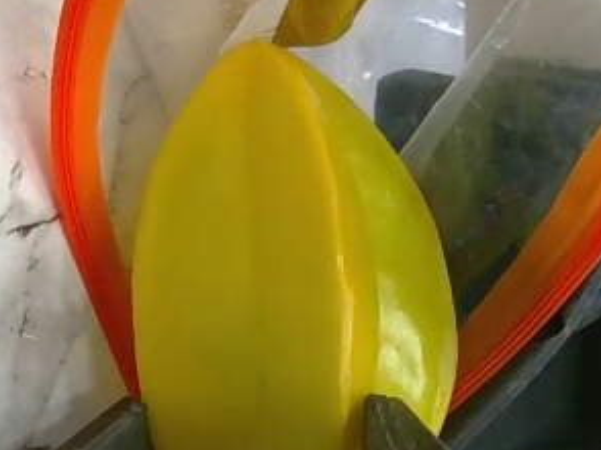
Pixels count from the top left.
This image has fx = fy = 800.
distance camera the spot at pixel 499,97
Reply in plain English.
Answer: The z-distance from the camera to the spot at pixel 499,97 is 16.0 centimeters.
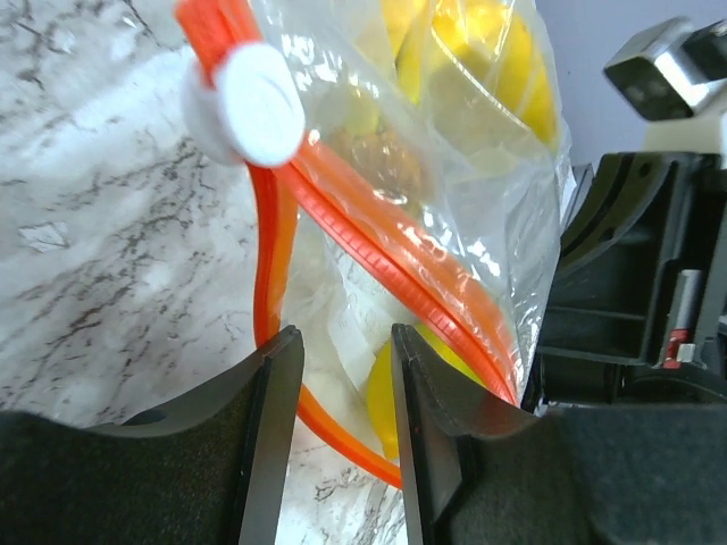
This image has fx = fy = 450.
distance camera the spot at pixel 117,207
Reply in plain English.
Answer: The z-distance from the camera to the spot at pixel 117,207 is 13.5 centimeters.
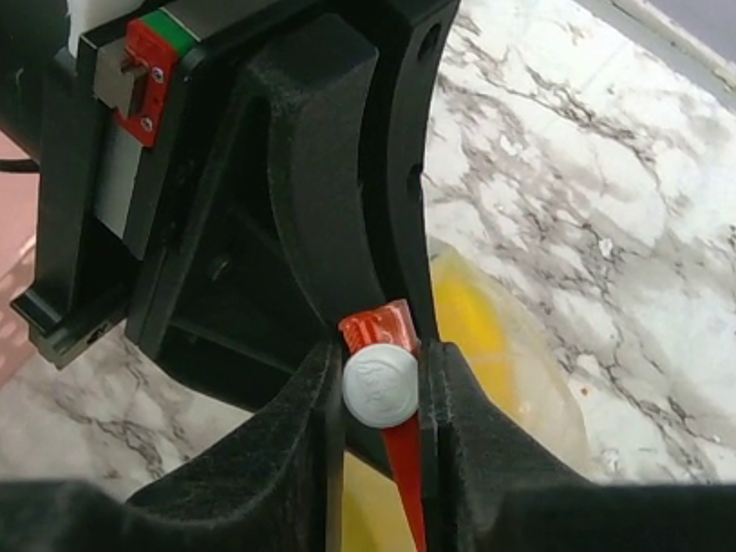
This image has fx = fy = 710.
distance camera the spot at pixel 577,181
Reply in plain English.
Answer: The z-distance from the camera to the spot at pixel 577,181 is 42.7 centimeters.
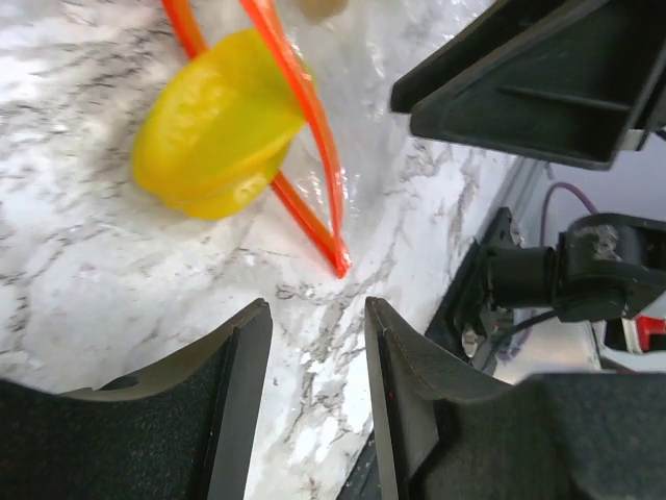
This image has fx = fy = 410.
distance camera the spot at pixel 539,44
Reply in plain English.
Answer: The z-distance from the camera to the spot at pixel 539,44 is 15.0 centimeters.
